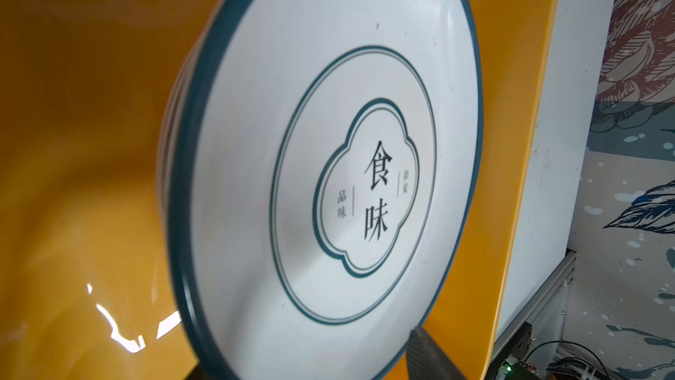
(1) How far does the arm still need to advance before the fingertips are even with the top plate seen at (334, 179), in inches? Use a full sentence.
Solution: Projected onto the approach axis, the distance from the fingertips to the top plate seen at (334, 179) comes to 1.5 in.
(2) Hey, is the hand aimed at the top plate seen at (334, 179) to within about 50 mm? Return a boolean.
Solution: True
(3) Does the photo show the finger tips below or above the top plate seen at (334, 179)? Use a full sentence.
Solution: In the photo, the finger tips are below the top plate seen at (334, 179).
